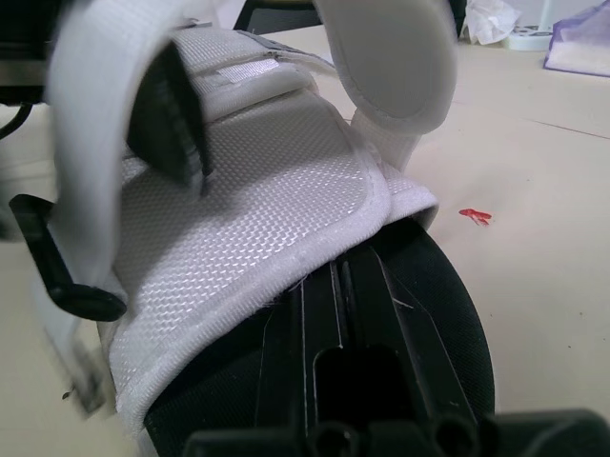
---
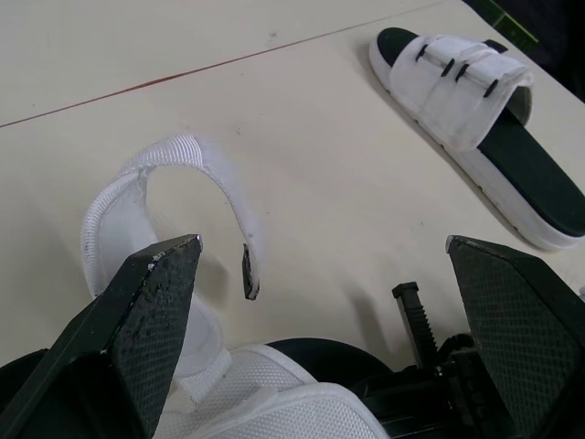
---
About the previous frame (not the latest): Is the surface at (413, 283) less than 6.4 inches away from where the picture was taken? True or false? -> true
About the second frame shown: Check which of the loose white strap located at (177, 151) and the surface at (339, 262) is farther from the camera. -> Looks like the surface at (339, 262).
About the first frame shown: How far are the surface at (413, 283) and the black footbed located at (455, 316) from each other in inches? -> Straight line: 0.5 inches.
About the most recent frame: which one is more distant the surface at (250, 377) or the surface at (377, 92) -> The surface at (377, 92) is deeper.
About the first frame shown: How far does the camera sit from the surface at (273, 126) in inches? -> The surface at (273, 126) sits about 3.8 inches away.
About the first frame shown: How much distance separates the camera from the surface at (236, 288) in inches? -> 3.0 inches or so.
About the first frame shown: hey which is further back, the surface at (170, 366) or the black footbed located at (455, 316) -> The black footbed located at (455, 316), I'd say.
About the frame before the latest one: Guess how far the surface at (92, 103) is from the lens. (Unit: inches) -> Close to 2.7 inches.
